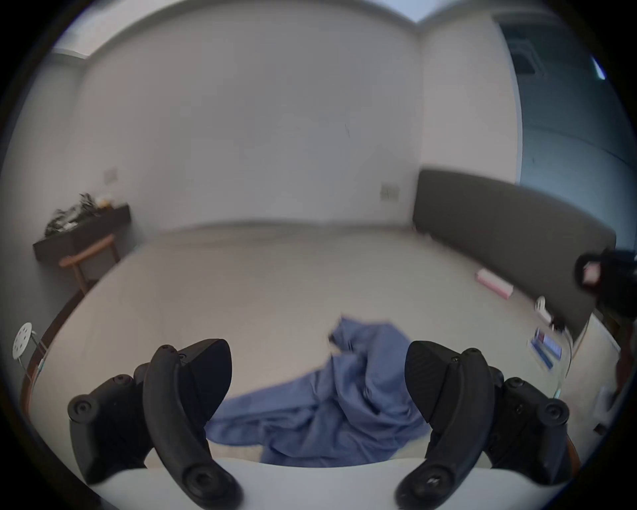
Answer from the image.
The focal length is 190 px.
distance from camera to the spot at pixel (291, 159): 110.7 cm
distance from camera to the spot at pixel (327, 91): 94.0 cm
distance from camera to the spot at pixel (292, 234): 105.9 cm
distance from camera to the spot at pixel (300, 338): 41.5 cm
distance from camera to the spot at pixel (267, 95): 87.7 cm
